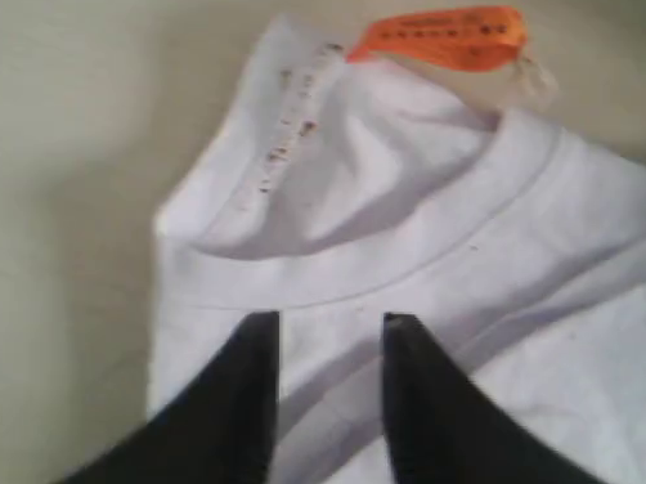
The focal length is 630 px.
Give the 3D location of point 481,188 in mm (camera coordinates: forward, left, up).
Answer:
(217, -55, 18)

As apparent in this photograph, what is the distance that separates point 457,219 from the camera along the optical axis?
0.709 ft

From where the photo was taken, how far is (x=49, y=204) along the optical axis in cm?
20.0

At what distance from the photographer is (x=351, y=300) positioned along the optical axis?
0.698 ft

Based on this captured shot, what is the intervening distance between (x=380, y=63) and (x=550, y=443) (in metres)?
0.141

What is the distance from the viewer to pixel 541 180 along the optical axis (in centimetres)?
21.9

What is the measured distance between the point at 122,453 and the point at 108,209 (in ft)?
0.460

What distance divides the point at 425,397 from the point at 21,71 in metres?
0.171

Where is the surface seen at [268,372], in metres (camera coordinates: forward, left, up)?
(0.105, 0.009, -0.021)

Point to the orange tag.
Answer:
[442,35]

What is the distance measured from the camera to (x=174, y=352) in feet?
0.677

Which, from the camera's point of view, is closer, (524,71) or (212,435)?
(212,435)

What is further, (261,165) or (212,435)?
(261,165)

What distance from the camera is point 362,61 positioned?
0.210 m

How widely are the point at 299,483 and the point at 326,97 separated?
0.125 metres

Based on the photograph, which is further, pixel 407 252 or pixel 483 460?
pixel 407 252

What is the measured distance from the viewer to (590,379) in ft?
0.734

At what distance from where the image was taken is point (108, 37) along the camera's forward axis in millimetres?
200
